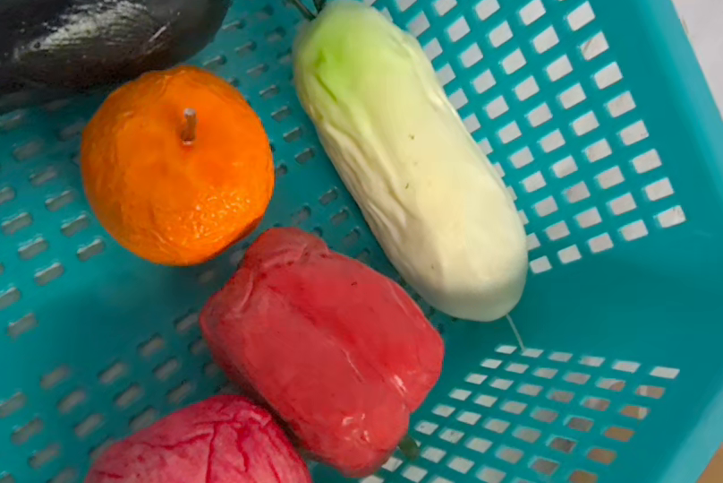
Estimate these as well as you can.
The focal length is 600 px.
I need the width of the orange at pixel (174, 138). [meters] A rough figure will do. Around 0.06 meters, I'd say.
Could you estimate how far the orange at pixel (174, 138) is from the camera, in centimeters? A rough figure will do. I'd estimate 18 centimeters.
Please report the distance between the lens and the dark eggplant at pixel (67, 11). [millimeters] It's 173 millimeters away.
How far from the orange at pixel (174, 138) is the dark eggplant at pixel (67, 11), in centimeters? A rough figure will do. Estimated: 4 centimeters.
